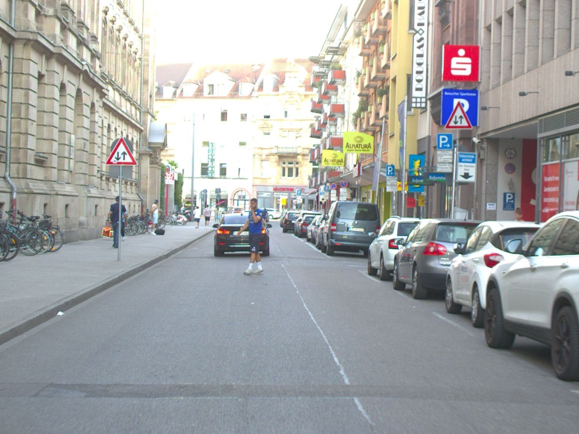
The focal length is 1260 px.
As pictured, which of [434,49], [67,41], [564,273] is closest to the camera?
[564,273]

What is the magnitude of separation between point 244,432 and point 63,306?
10177 millimetres

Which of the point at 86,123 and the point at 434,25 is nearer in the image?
the point at 86,123

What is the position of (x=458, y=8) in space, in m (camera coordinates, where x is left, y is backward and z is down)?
(-6.68, -50.22, -8.21)

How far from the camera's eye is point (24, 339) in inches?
581

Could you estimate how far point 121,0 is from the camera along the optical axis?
66.4 meters

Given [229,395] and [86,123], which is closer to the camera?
[229,395]

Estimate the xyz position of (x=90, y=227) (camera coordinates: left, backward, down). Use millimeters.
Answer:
(7954, -50435, 414)

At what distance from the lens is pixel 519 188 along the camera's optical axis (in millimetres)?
41990

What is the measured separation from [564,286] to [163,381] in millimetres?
3949

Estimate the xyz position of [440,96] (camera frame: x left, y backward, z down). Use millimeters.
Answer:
(-5779, -48647, -4597)

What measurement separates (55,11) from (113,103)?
15.9 meters

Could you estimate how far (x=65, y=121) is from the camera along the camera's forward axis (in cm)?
4304

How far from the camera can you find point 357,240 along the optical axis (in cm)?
4477

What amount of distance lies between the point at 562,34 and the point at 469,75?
8.70 m

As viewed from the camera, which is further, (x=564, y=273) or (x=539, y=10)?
(x=539, y=10)

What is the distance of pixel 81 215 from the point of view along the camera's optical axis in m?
45.7

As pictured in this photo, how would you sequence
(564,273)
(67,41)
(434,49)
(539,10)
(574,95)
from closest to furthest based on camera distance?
(564,273)
(574,95)
(539,10)
(67,41)
(434,49)

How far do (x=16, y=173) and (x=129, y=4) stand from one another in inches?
1265

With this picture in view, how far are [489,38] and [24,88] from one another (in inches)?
609

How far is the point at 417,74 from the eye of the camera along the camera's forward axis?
58.8 metres

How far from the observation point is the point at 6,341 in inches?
544

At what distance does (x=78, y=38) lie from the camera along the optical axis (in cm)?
4605
